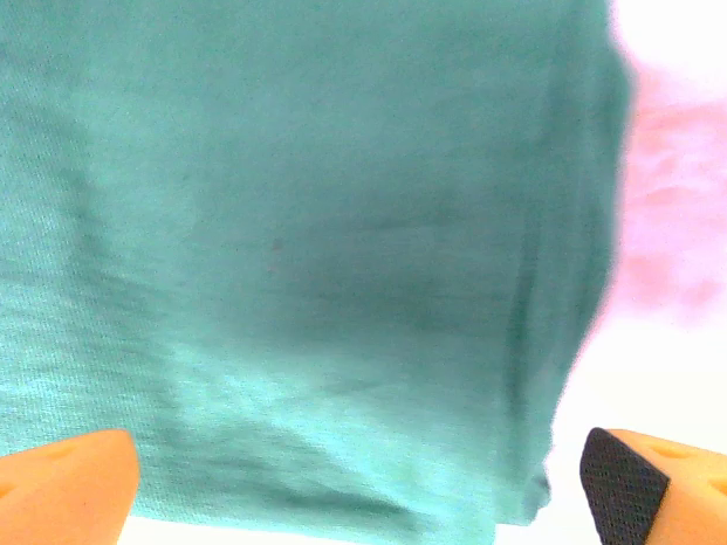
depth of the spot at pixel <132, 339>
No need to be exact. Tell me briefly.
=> 18 cm, roughly.
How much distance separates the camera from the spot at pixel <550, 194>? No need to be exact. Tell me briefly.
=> 19 cm from the camera.
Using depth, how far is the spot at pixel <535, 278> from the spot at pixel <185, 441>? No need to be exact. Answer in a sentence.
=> They're about 15 cm apart.
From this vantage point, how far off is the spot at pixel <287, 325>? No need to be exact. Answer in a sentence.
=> I'd say 18 cm.
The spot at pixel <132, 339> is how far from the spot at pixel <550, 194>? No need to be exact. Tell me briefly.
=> About 18 cm apart.
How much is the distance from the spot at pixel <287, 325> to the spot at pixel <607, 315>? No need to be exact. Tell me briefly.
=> approx 13 cm
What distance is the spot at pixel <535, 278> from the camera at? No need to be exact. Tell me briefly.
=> Roughly 19 cm from the viewpoint.
